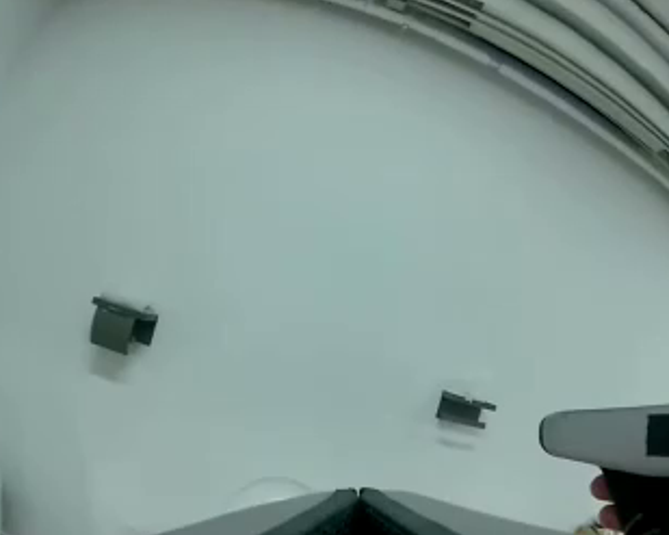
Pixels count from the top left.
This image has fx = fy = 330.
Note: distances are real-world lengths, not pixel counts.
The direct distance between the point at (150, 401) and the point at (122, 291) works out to 355 millimeters.
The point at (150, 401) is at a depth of 882 millimeters.
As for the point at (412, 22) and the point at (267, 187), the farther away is the point at (412, 22).
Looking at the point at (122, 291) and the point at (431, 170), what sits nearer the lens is the point at (122, 291).
